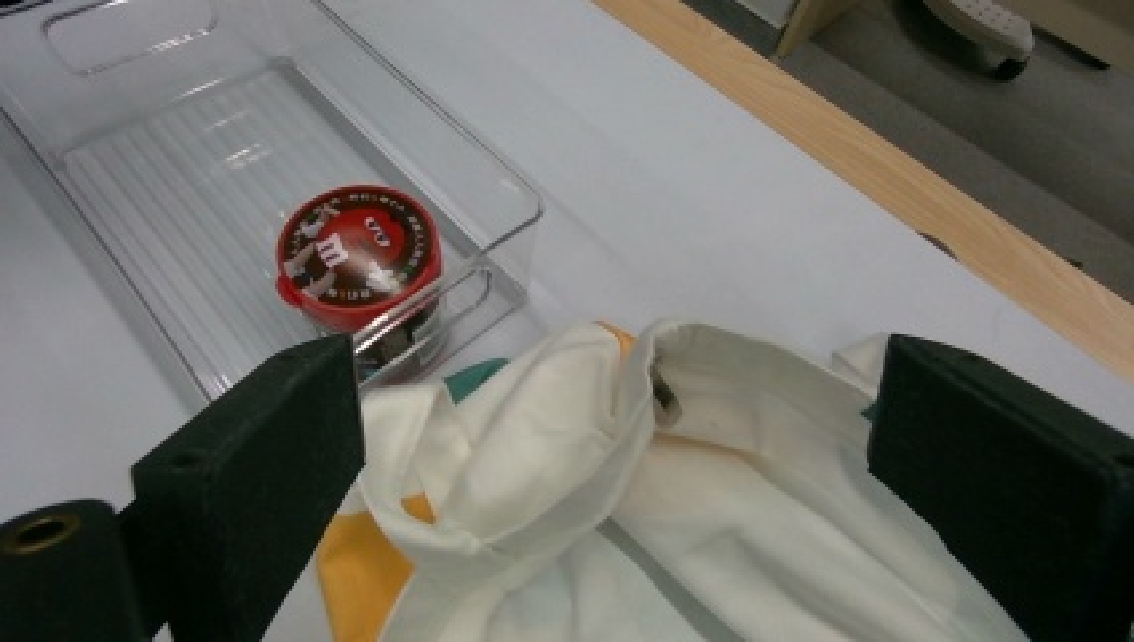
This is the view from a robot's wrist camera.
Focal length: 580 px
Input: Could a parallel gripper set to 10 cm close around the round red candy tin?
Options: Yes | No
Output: Yes
